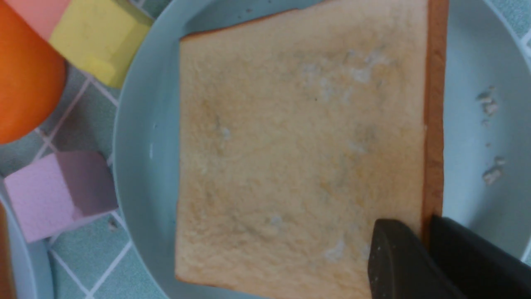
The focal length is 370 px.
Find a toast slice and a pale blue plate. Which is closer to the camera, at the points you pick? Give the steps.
Toast slice: at (312, 82), depth ~ 13.4 cm
Pale blue plate: at (487, 62), depth ~ 16.2 cm
Compare the depths: 13.4 < 16.2
Closer: toast slice
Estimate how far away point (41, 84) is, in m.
0.188
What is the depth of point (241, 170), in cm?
14.6
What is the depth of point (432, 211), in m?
0.113
